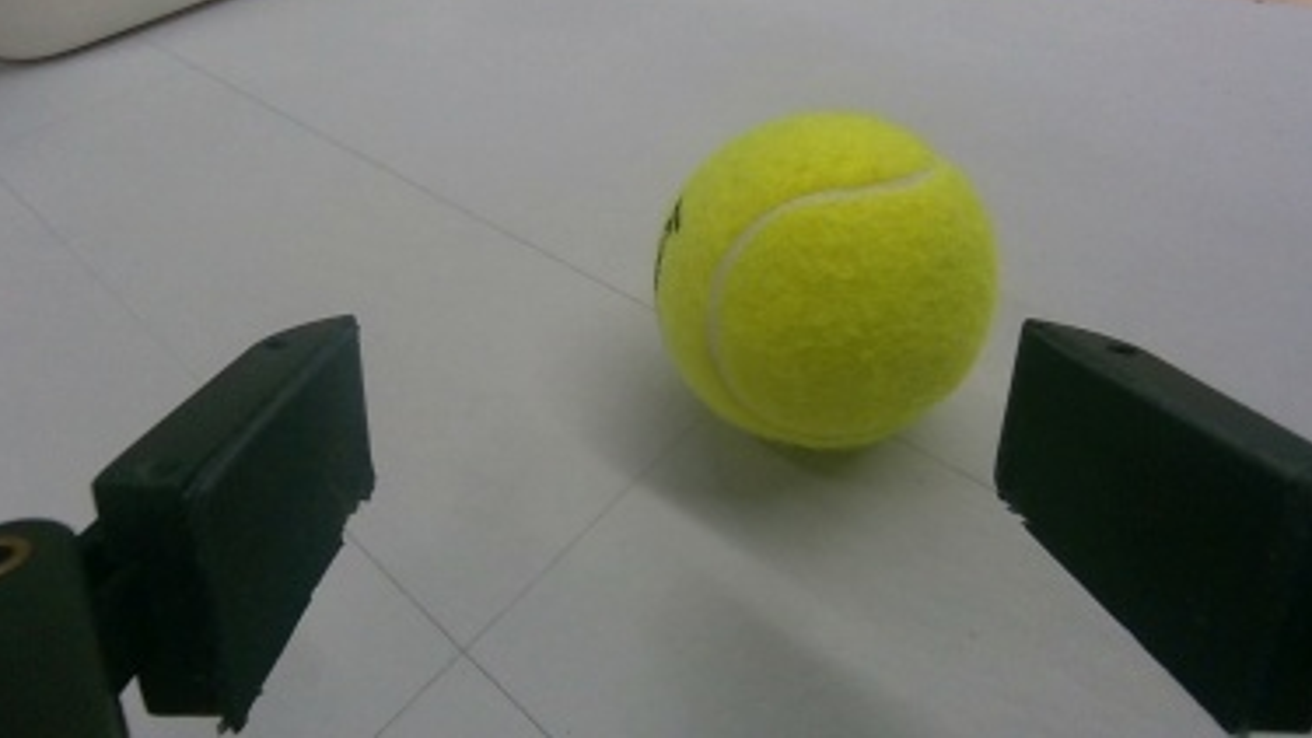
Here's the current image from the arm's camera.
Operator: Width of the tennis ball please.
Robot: Around 2.4 inches.
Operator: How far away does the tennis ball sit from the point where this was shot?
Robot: Around 5.0 inches.
